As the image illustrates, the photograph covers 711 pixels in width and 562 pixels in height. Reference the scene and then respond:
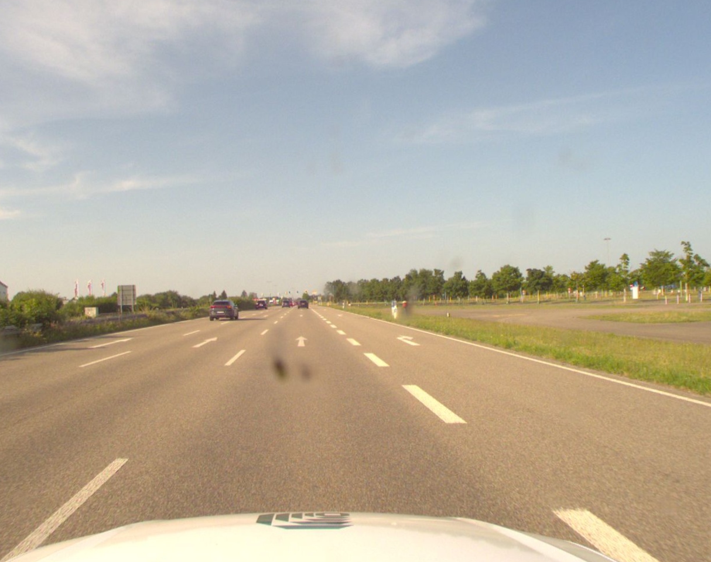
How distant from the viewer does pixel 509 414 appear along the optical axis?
24.7 feet

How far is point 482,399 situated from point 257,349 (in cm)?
1009

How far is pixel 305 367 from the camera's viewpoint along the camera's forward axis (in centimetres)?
1271

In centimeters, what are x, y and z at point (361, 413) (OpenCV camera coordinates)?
(3, 172, 745)

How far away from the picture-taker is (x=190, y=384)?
9.91 meters

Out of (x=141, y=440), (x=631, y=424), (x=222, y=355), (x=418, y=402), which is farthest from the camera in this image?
(x=222, y=355)

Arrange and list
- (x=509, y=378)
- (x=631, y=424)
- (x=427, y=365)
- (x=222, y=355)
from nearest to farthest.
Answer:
(x=631, y=424) → (x=509, y=378) → (x=427, y=365) → (x=222, y=355)

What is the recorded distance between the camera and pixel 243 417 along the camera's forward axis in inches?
287

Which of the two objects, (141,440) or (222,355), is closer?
(141,440)

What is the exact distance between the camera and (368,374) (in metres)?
11.5

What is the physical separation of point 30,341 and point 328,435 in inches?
662

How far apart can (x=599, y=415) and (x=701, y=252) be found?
7090cm

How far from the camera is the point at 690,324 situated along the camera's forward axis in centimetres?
3560

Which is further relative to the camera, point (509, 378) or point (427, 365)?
point (427, 365)

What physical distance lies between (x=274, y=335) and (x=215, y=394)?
49.2 feet

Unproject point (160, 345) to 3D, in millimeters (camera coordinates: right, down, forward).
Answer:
(-6816, 2198, 18867)

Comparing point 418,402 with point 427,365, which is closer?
point 418,402

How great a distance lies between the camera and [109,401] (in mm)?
8383

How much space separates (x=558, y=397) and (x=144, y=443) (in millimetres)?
6071

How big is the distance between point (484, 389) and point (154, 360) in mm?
8452

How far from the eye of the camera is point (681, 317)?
132 feet

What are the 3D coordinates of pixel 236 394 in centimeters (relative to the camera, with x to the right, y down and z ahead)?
(-193, 178, 881)

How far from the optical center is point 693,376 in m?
10.2
